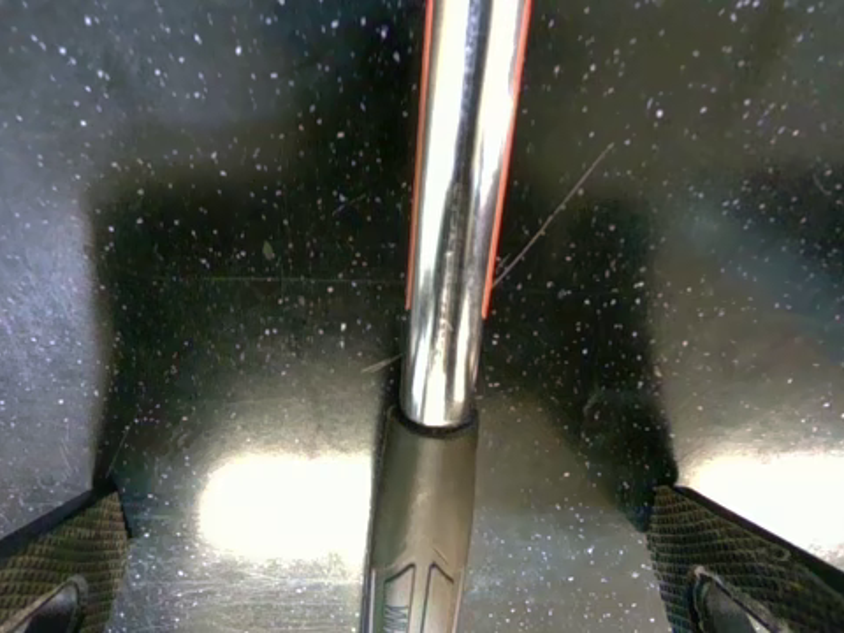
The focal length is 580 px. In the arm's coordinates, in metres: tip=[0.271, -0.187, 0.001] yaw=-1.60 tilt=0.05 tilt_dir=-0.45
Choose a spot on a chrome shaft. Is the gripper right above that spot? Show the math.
Chrome shaft: at (452, 196)
Spot straight below the gripper: (389, 498)
Offset right in the picture: about 0.006 m
Offset up in the picture: about 0.054 m
Picture right, in the arm's axes = (cos(yaw), sin(yaw)) = (cos(-1.60), sin(-1.60)) = (-0.029, -1.000)
Picture up, in the arm's axes = (-sin(yaw), cos(yaw)) = (1.000, -0.029)
Move = offset right * picture right + offset up * picture up = 0.006 * (-0.029, -1.000) + 0.054 * (1.000, -0.029) = (0.054, -0.008) m
New position = tip + move = (0.271, -0.187) + (0.054, -0.008) = (0.325, -0.195) m
Distance to move = sqrt(0.054^2 + (-0.008)^2) = 0.055 m
Lined up (within 0.02 m)? 0.055 >= 0.02, so no
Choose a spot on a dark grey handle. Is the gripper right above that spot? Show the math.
Dark grey handle: at (417, 530)
Spot straight below the gripper: (389, 498)
Offset right in the picture: about 0.004 m
Offset up in the picture: about 0.005 m (measured parallel to the ground, though from here the point appears below the landing spot)
Picture right, in the arm's axes = (cos(yaw), sin(yaw)) = (cos(-1.60), sin(-1.60)) = (-0.029, -1.000)
Picture up, in the arm's axes = (-sin(yaw), cos(yaw)) = (1.000, -0.029)
Move = offset right * picture right + offset up * picture up = 0.004 * (-0.029, -1.000) + 0.005 * (1.000, -0.029) = (0.005, -0.004) m
New position = tip + move = (0.271, -0.187) + (0.005, -0.004) = (0.276, -0.191) m
Distance to move = sqrt(0.005^2 + (-0.004)^2) = 0.006 m
Lined up (within 0.02 m)? 0.006 < 0.02, so yes
